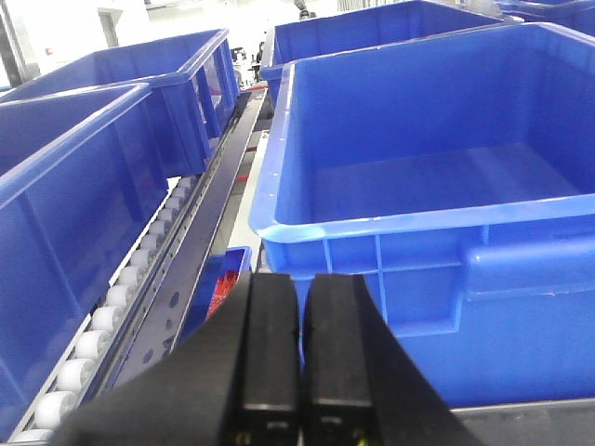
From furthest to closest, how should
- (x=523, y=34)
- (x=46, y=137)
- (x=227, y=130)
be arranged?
(x=227, y=130) → (x=46, y=137) → (x=523, y=34)

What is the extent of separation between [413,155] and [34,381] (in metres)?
0.521

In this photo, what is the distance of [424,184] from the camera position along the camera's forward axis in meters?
0.588

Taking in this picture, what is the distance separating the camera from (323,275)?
0.111 meters

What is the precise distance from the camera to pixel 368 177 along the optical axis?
2.058ft

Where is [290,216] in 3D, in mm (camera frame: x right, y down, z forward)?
(2, 11, 339)

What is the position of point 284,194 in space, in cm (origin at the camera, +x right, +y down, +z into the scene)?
(-0.2, -0.5, 32.1)

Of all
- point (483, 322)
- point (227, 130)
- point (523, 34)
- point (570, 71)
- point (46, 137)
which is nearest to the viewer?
point (483, 322)

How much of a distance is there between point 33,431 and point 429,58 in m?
0.578

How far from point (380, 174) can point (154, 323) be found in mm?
357

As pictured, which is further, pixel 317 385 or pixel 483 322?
pixel 483 322

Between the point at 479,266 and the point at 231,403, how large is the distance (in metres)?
0.197

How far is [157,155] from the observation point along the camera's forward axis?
2.252ft

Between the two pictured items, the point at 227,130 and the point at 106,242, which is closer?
the point at 106,242

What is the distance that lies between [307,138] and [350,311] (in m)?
0.547

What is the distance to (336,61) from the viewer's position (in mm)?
600

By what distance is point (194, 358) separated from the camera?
81 millimetres

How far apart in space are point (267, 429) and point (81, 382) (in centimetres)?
41.3

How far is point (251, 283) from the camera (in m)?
0.112

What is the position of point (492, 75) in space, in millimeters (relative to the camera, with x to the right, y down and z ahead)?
(262, -161, 594)

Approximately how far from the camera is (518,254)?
23.2cm

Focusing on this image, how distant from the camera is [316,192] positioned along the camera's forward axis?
616 mm
